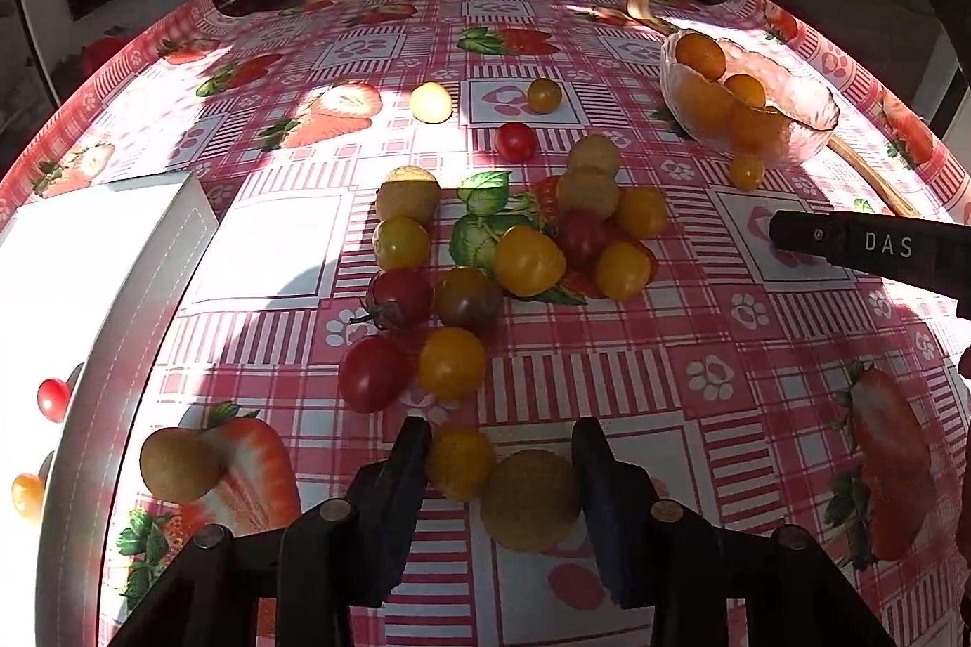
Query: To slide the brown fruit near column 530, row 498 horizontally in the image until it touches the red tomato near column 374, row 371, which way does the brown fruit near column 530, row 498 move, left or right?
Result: left
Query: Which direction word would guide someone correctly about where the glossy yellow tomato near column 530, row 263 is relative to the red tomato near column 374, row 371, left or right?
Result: right
